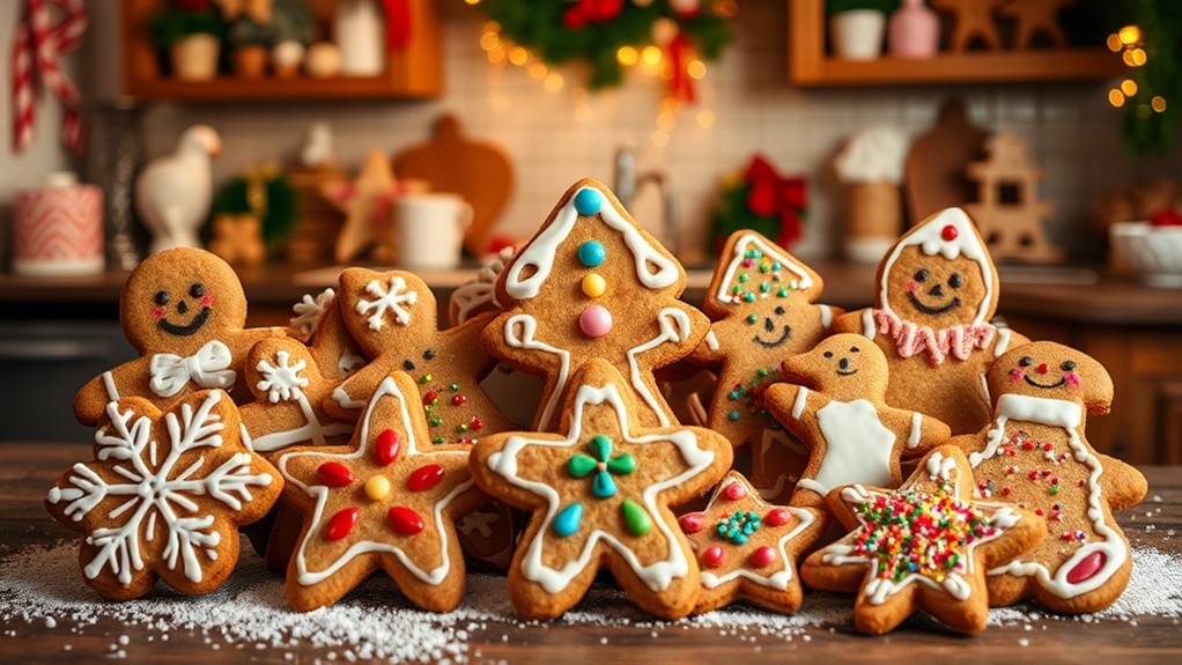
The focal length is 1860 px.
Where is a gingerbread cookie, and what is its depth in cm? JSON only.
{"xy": [1055, 479], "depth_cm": 73.9}
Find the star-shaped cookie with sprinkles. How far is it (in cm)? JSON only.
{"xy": [601, 500], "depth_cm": 71.9}
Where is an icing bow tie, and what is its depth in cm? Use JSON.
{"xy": [192, 370], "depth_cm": 78.4}
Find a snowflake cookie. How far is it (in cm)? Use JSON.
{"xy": [163, 496], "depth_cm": 73.9}
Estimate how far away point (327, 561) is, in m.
0.723
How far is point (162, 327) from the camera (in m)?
0.788
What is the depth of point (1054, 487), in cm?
73.7
